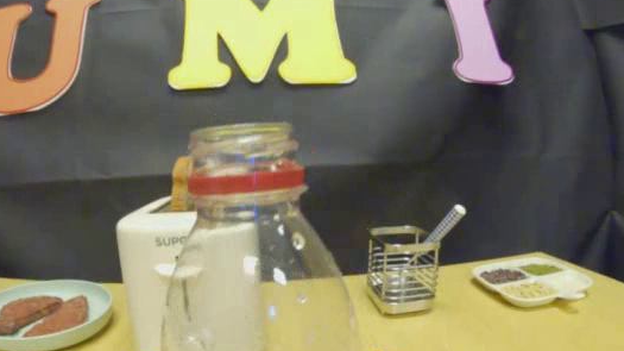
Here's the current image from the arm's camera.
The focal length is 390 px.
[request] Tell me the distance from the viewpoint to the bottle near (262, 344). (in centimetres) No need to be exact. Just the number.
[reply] 9
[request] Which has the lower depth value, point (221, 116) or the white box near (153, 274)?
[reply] white box near (153, 274)
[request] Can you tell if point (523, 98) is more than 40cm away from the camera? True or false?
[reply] true
